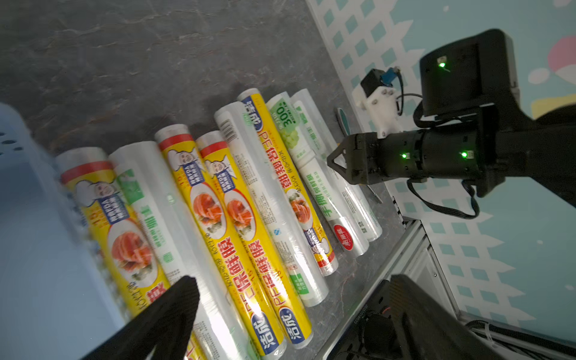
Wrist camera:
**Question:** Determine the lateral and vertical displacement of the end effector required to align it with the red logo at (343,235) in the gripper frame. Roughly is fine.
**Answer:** Right: 10 cm; down: 17 cm.

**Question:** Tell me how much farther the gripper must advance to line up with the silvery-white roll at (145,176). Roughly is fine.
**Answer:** About 13 cm.

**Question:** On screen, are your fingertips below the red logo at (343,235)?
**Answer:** Yes.

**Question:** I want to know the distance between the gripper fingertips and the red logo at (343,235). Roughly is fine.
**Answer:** About 29 cm.

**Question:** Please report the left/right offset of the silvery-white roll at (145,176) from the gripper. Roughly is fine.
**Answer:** Left: 16 cm.

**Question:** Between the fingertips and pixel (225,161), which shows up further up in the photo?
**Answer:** Pixel (225,161).

